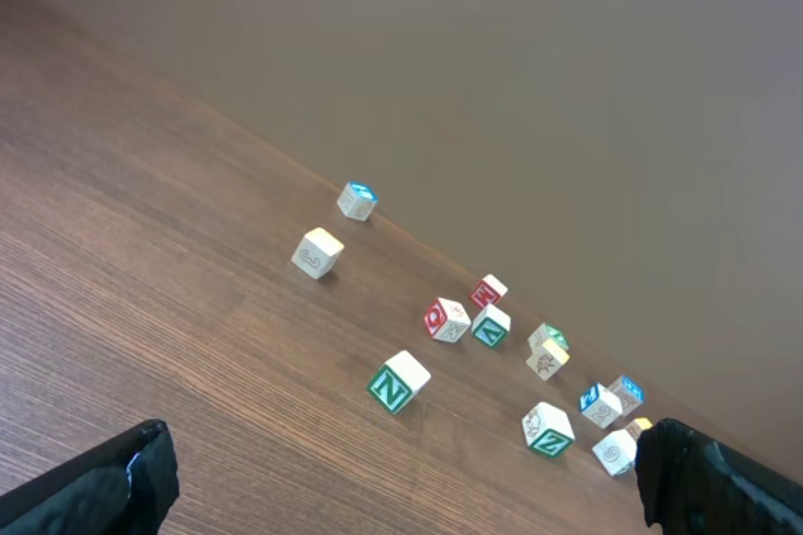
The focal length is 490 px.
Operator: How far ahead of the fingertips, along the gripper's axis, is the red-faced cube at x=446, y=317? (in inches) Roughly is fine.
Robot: Approx. 13 in.
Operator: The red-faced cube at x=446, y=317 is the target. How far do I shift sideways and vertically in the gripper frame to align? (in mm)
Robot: The in-plane displacement from the gripper axis to the red-faced cube at x=446, y=317 amounts to 28 mm to the right and 166 mm down.
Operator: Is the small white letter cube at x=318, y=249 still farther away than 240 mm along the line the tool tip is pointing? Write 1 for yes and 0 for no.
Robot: 1
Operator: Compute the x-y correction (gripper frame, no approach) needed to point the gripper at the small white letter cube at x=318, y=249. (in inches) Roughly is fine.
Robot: The alignment correction needed for the small white letter cube at x=318, y=249 in the end effector's frame is 3 in to the left and 4 in down.
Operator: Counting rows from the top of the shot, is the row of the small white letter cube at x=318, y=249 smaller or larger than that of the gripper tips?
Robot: The row number is smaller for the small white letter cube at x=318, y=249.
